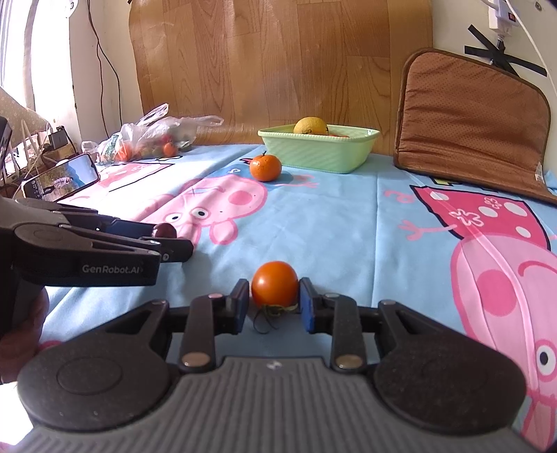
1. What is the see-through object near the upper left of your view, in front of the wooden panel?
It is a clear plastic bag with some orange-red round items inside.
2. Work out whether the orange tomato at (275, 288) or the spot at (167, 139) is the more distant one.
spot at (167, 139)
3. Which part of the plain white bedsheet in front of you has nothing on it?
The bedsheet isn't plain white; it is blue with large pink cartoon animals on it.
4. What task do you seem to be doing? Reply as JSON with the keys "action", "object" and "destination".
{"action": "pick and place", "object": "orange-red tomato", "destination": "pale green basket"}
